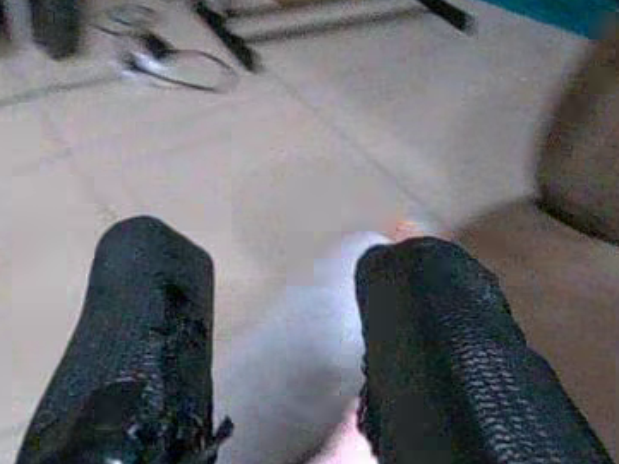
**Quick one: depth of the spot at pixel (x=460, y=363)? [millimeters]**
70 mm

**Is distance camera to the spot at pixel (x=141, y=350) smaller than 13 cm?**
Yes

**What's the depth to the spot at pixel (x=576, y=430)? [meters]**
0.065 m

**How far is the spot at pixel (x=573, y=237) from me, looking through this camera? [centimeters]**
79.5 cm

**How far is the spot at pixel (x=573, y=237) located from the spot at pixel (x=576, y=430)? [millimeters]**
775 mm

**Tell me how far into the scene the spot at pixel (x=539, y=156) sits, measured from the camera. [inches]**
32.0 in

